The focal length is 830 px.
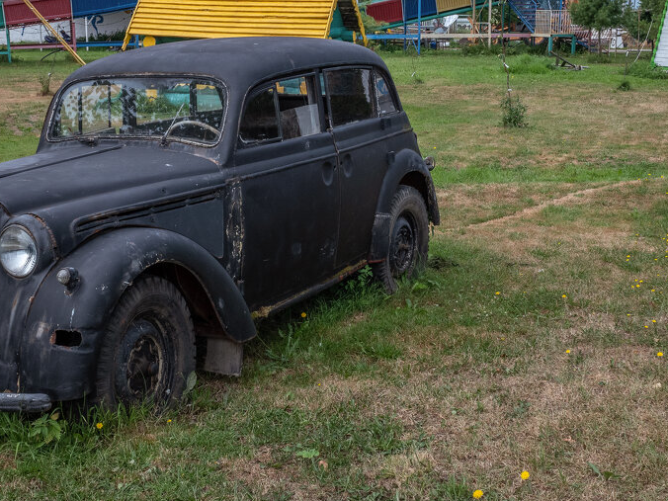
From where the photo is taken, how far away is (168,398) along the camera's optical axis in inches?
172

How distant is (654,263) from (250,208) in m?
4.08

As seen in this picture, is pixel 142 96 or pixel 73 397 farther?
pixel 142 96

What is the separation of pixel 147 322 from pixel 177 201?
2.13ft

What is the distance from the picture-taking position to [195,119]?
16.0ft

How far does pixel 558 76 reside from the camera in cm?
2472

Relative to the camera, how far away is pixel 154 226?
169 inches

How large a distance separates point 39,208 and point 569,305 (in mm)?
3838

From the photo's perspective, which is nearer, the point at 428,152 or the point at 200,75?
the point at 200,75

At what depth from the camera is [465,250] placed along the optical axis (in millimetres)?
7784

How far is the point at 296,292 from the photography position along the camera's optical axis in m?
5.36

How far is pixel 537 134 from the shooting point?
15072mm

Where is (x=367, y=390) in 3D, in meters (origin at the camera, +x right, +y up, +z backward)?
(0.19, -0.78, -4.70)

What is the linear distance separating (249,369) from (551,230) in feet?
15.2

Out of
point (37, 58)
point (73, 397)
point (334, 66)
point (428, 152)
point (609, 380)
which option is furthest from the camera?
point (37, 58)

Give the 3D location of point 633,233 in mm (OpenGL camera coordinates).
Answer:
(3057, 170, -8366)

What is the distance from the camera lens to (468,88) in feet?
71.9

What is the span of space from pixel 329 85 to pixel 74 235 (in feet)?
7.61

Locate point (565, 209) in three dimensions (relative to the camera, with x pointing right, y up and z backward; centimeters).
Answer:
(267, 47, -949)

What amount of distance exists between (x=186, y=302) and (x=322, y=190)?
1.31m

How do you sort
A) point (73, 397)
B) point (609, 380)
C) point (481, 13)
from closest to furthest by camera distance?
point (73, 397) < point (609, 380) < point (481, 13)

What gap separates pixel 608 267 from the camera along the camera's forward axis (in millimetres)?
7137
